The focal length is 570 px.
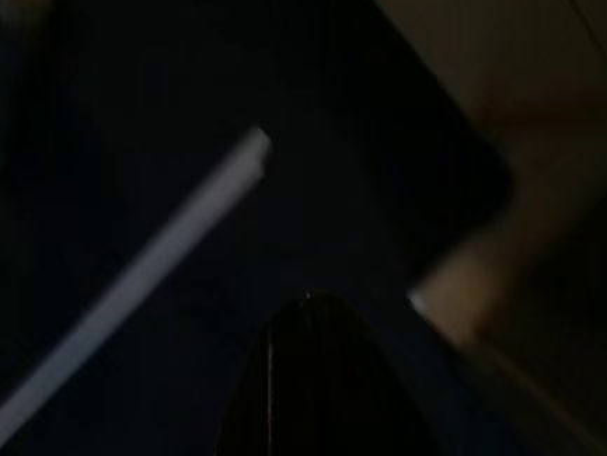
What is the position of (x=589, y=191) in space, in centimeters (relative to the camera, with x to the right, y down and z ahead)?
(38.3, -5.0, 79.0)

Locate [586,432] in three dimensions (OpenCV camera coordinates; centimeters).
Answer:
(26.9, 19.5, 56.6)

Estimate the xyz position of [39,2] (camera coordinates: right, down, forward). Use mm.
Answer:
(-225, -193, 460)

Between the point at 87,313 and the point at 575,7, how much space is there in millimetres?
660

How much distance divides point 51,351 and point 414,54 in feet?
1.611

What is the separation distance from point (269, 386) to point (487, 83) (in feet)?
2.107

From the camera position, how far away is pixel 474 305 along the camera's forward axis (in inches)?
29.42

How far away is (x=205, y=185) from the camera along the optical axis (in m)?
0.566

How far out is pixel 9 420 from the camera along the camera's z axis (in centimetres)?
57.5

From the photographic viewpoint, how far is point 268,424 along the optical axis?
2.92 inches

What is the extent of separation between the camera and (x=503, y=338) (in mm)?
741

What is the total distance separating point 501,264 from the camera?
754 mm

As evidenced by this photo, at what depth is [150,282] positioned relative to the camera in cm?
57.7

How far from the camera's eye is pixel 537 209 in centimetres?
75.9

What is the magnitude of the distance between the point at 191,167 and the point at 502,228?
0.412 metres

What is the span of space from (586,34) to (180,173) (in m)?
0.527

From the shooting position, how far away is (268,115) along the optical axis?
0.567 meters

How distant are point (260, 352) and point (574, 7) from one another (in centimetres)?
74.3
